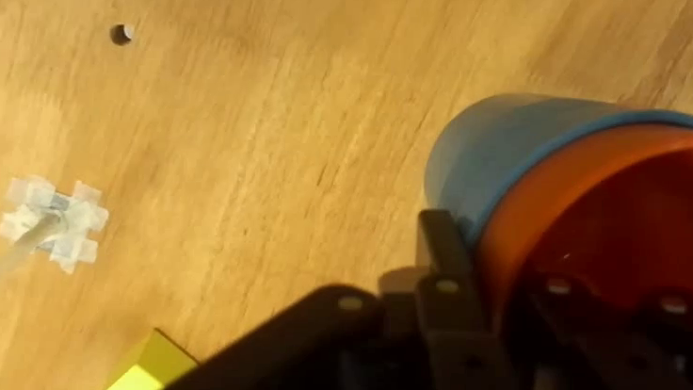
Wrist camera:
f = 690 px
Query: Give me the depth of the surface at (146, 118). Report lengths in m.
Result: About 0.318 meters.
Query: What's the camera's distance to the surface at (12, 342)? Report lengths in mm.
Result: Maybe 360 millimeters.
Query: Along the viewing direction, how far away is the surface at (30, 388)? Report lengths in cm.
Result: Approximately 37.1 centimeters.
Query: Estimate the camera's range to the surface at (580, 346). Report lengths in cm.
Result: Roughly 10.3 centimeters.
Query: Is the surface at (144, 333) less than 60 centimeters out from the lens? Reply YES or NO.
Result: YES
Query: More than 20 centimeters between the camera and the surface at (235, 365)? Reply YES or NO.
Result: NO
